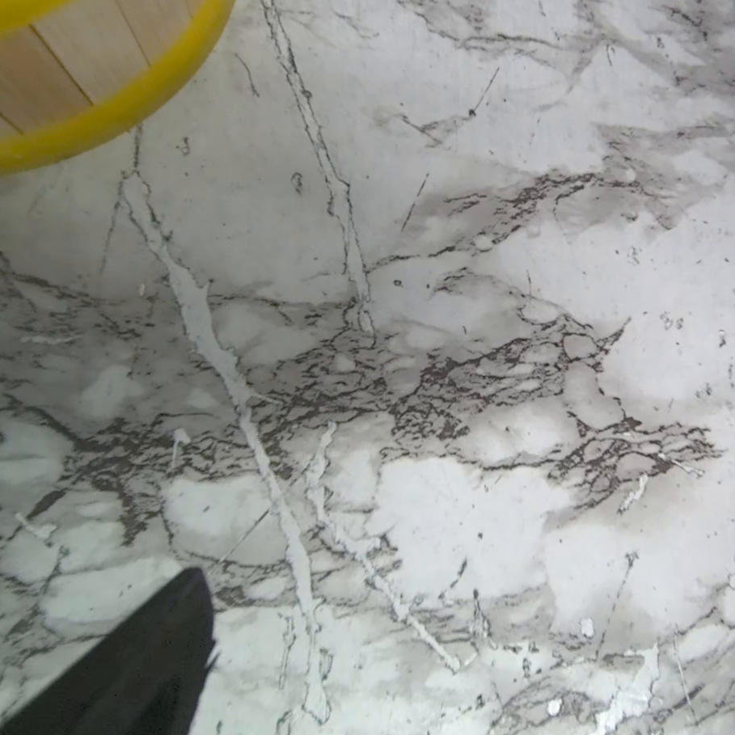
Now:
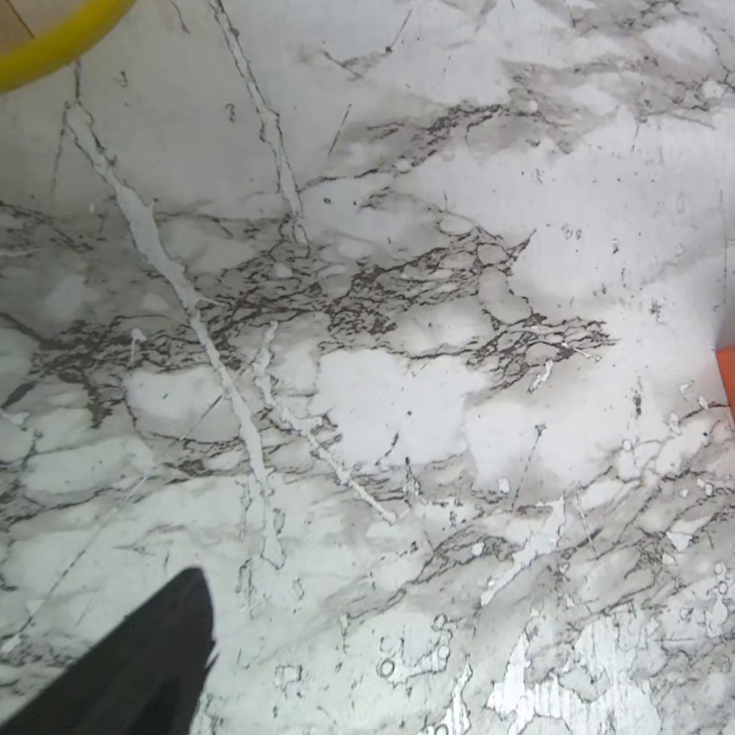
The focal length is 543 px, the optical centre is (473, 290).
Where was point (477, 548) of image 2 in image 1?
[554, 706]
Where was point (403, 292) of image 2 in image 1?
[478, 390]
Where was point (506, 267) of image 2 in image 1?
[596, 361]
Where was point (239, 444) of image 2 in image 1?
[285, 568]
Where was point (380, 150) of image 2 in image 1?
[458, 225]
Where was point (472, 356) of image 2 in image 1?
[554, 468]
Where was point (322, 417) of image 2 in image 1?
[380, 538]
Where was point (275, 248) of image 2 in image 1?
[337, 337]
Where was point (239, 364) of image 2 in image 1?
[291, 472]
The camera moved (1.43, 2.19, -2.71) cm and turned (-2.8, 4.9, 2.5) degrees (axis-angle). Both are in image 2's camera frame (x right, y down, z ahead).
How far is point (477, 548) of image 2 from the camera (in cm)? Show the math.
Match in image 1: (554, 706)
Lens distortion: small, but non-square pixels can throw off triangulation
Depth by eye ≈ 20.6 cm
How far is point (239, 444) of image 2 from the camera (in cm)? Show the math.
Match in image 1: (285, 568)
Lens distortion: small, but non-square pixels can throw off triangulation
Depth by eye ≈ 18.2 cm
